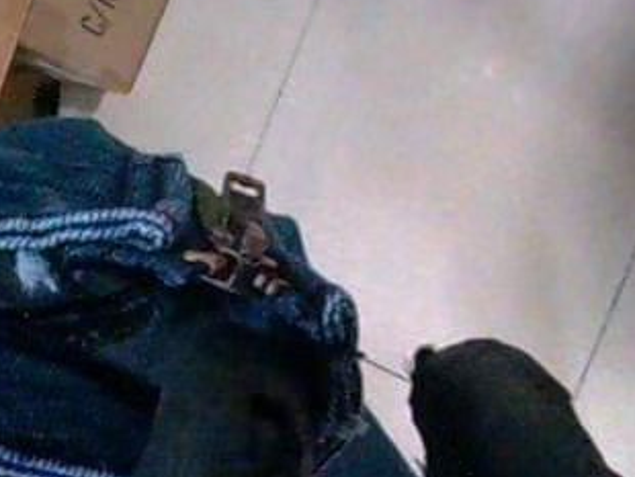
What depth does the camera see the spot at pixel (121, 308) at? Answer: 10.3 cm
I'd like to know the distance between the spot at pixel (367, 64) and the spot at pixel (44, 371). Answer: 97.7 cm
From this vantage point, how far off is the spot at pixel (89, 463)? Answer: 11.7 cm
I'm trying to figure out how much farther back the spot at pixel (631, 41) is than the spot at pixel (44, 371). Any idea? Answer: 67.9 cm
